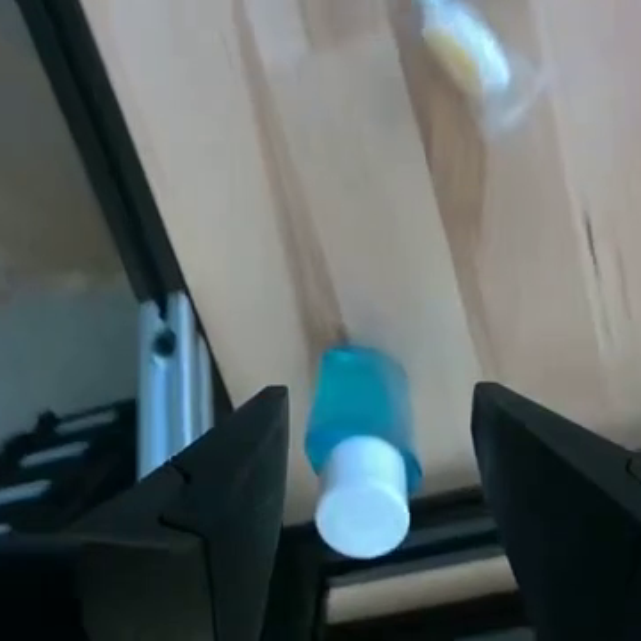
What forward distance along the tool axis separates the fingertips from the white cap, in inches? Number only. 1.2
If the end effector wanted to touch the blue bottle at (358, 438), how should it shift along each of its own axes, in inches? left 0.2, down 1.4 and forward 2.0
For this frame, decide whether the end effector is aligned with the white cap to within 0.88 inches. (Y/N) N.
